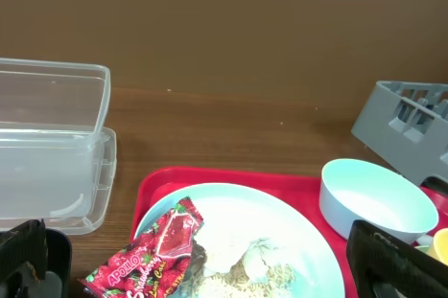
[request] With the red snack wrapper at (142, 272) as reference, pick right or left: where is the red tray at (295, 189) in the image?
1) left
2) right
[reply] 2
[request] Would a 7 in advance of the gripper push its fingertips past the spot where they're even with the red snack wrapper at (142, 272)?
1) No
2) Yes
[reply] 2
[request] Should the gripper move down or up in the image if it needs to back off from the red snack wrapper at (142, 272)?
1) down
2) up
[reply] 2
